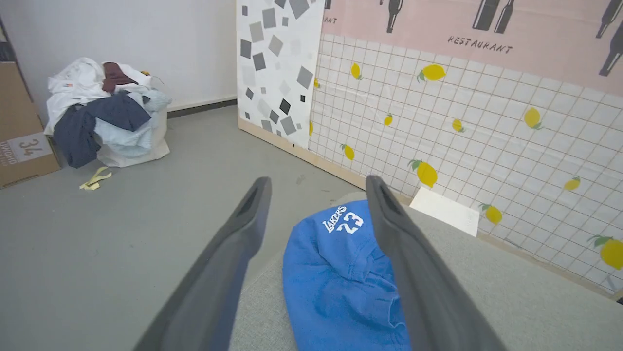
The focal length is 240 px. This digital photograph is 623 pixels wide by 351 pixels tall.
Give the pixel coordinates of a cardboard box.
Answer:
(19, 136)

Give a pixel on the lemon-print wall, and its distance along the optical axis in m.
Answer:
(462, 122), 0.788 m

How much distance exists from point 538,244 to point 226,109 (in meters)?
1.960

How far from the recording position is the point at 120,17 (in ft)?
3.923

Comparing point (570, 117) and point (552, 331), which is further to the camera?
point (570, 117)

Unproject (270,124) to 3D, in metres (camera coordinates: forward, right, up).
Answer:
(1.370, -0.225, 0.239)

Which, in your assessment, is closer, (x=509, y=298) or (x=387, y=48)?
(x=509, y=298)

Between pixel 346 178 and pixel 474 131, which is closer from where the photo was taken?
pixel 474 131

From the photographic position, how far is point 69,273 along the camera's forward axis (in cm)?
64.4

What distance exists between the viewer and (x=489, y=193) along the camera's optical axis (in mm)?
814

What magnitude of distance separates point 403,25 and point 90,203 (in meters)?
1.320

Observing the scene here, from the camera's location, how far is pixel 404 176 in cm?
98.5

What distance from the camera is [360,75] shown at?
94.3cm

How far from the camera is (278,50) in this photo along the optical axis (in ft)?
3.734

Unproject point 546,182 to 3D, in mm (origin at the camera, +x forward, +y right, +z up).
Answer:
(704, 733, -52)

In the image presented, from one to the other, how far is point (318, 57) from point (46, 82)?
1.299m

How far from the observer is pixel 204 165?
46.74 inches

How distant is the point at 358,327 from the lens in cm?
23.7

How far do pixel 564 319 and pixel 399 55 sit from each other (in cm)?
80.5
